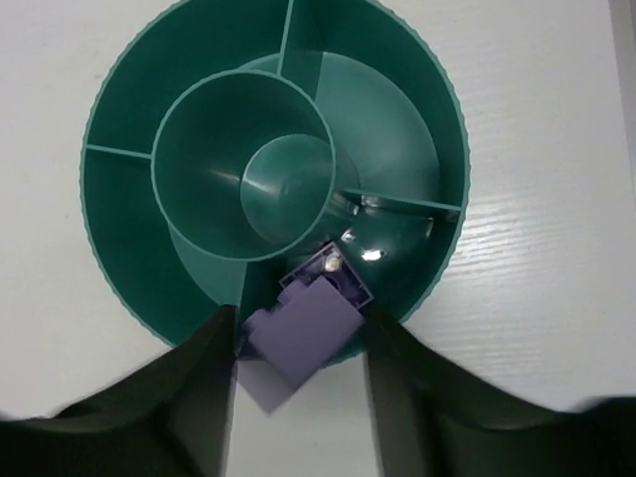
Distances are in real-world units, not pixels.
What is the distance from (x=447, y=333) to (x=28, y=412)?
0.854 ft

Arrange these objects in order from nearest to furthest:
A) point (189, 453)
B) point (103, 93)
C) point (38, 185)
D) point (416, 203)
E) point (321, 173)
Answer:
point (189, 453)
point (416, 203)
point (103, 93)
point (321, 173)
point (38, 185)

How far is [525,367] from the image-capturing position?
25.6 centimetres

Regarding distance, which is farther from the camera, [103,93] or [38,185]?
[38,185]

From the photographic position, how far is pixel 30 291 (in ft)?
0.987

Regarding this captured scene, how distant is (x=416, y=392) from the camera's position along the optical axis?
8.3cm

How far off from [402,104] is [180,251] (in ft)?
0.439

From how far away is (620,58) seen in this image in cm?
25.2

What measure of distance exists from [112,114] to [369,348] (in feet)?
0.464

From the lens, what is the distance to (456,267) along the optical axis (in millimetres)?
262

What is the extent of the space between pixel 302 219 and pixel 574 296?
14.4 centimetres

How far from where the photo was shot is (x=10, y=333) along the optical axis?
0.303 m

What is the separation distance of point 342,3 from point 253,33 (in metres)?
0.054

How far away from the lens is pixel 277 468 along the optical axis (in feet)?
0.907

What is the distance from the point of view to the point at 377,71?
0.780 feet

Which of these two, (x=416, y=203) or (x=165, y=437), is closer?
(x=165, y=437)

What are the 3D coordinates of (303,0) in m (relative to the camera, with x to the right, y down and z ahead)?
(-0.006, -0.091, 0.189)

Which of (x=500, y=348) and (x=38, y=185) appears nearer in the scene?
(x=500, y=348)

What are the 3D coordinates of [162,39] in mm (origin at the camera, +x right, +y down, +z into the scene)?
(-63, -80, 197)

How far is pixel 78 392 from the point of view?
0.296 metres

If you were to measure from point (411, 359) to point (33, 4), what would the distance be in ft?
1.075

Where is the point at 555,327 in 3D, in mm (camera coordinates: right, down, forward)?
(122, 46, 254)

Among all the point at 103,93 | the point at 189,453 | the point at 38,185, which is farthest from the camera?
the point at 38,185
